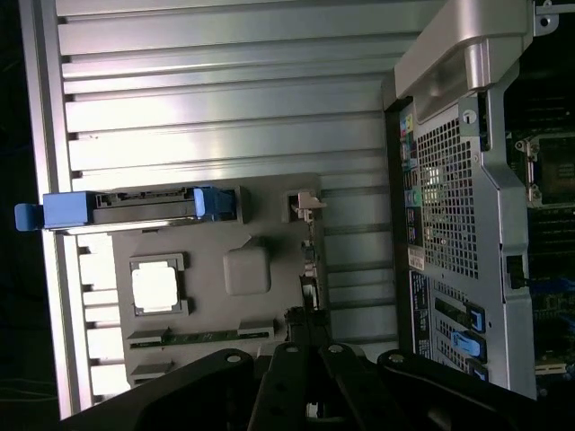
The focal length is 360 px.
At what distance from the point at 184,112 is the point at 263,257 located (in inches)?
8.46

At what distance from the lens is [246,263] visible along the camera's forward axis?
226 mm

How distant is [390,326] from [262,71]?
0.299 metres

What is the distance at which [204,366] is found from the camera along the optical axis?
3.82 inches

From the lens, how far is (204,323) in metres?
0.367

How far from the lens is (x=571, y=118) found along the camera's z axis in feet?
1.154

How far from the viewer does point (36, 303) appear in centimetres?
120.1

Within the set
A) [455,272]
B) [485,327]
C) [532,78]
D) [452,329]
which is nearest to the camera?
[485,327]

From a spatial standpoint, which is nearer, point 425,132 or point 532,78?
point 425,132

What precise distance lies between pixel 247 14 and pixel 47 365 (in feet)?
4.487

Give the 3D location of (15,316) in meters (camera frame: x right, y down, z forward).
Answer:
(-0.935, 0.334, 1.207)

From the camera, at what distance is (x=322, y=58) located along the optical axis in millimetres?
365

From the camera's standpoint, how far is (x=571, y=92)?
351 millimetres

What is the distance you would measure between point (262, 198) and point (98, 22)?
0.825ft

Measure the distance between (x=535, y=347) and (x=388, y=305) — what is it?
0.154 meters

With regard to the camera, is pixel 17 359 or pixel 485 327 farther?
pixel 17 359

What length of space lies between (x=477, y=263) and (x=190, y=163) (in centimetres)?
27.8

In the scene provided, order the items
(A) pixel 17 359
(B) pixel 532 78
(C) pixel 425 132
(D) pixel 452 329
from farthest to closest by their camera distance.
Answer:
(A) pixel 17 359
(B) pixel 532 78
(D) pixel 452 329
(C) pixel 425 132

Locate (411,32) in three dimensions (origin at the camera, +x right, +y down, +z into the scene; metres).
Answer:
(0.130, -0.194, 0.363)

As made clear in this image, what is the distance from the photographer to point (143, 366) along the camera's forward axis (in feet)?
1.186

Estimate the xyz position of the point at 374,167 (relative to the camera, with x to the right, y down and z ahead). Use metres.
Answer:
(0.091, -0.055, 0.369)

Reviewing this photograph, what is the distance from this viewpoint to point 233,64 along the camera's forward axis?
1.198 ft

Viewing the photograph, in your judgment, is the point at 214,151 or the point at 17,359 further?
the point at 17,359
